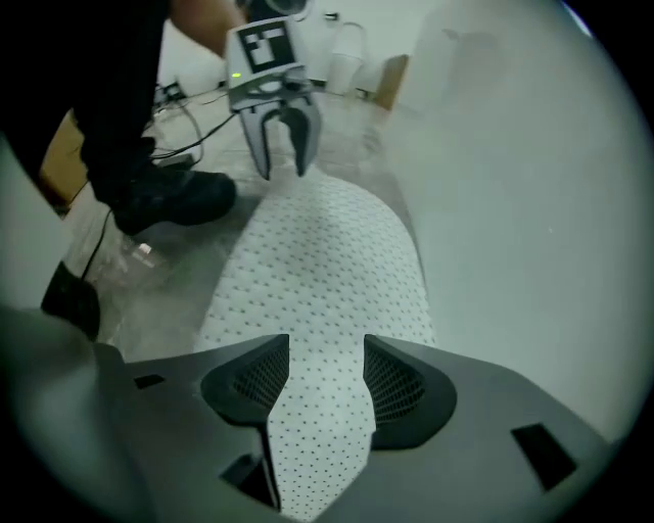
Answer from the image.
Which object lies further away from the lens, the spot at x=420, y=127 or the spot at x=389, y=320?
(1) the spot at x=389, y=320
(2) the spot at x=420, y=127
(2)
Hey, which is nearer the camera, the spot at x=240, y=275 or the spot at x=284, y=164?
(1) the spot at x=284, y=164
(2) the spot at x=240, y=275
(2)
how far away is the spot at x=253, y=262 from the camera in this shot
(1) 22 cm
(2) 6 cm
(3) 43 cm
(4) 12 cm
(1)
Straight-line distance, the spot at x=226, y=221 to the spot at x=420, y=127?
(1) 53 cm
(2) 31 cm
(1)
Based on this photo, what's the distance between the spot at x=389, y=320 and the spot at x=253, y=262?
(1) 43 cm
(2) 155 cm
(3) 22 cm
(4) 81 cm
(3)
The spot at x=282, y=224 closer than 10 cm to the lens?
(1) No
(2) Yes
(1)
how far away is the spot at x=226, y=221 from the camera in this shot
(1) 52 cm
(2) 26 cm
(2)
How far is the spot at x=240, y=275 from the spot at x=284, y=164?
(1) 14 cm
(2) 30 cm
(2)
